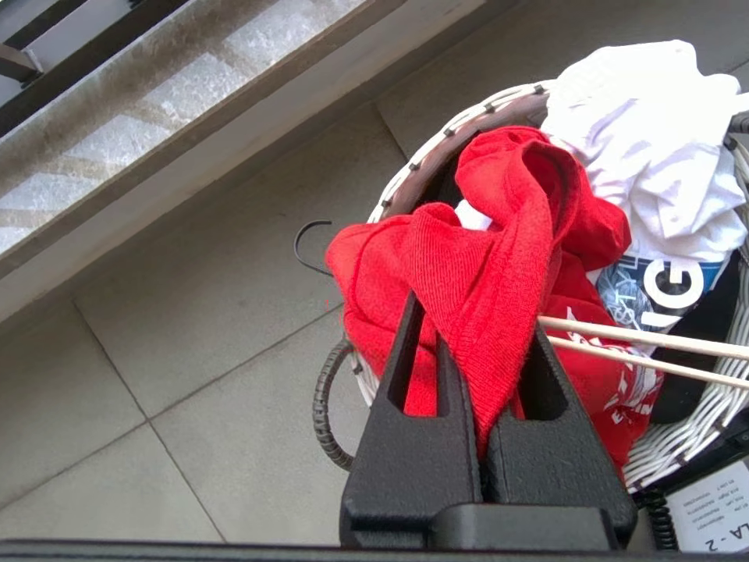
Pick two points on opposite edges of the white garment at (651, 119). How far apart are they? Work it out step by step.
Physical size ≈ 16.9 cm
Edges: (632, 255), (663, 42)
Size in pixels = √((663 - 632)² + (255 - 42)²) = 215 px
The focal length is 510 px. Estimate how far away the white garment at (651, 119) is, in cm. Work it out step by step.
Distance = focal length × physical size / size in pixels = 510 × 16.9 / 215 = 40.1 cm
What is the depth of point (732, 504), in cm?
53.2
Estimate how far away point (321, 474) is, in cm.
86.0
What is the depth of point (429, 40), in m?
0.697
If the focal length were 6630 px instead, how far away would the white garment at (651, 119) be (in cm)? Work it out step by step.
Distance = focal length × physical size / size in pixels = 6630 × 16.9 / 215 = 521.1 cm
